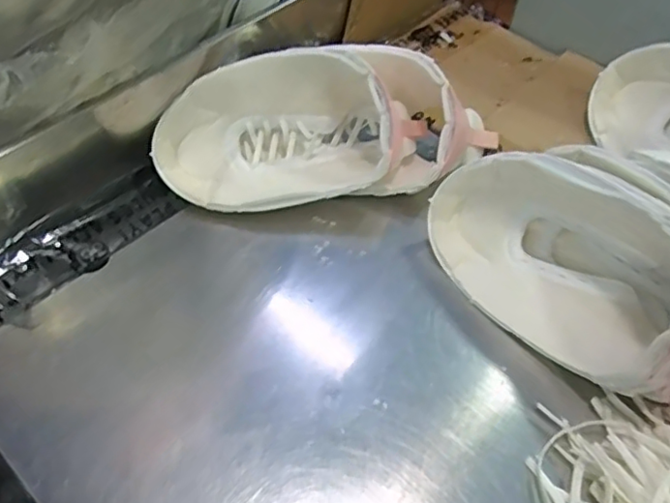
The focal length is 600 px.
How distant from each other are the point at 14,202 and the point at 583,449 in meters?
0.477

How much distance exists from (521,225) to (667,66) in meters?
0.259

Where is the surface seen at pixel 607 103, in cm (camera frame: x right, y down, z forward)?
(28.7, -15.5, 63.4)

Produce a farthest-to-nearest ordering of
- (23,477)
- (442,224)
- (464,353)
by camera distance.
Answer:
1. (442,224)
2. (464,353)
3. (23,477)

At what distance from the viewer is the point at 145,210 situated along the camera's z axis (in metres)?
0.555

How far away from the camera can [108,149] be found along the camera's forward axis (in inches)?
21.02

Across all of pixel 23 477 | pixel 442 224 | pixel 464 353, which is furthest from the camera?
pixel 442 224

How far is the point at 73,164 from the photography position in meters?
0.515

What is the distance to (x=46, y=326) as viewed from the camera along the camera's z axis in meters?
0.484

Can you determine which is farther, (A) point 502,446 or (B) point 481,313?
(B) point 481,313

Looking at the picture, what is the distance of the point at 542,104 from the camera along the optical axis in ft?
2.209

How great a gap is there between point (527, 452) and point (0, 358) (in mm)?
400

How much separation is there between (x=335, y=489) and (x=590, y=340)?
0.742ft

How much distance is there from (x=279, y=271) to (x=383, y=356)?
122mm

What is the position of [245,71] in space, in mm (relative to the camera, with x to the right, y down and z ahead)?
(-83, -168, 559)

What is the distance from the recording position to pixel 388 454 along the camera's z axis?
43.0 centimetres

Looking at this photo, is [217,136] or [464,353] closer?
[464,353]

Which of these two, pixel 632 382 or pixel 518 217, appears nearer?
pixel 632 382

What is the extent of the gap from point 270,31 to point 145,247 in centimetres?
27.5

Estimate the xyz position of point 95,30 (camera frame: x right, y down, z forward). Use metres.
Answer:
(-0.179, -0.165, 0.451)

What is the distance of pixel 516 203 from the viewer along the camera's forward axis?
0.507 meters

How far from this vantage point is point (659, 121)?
624 millimetres

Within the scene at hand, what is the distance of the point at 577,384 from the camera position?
461mm
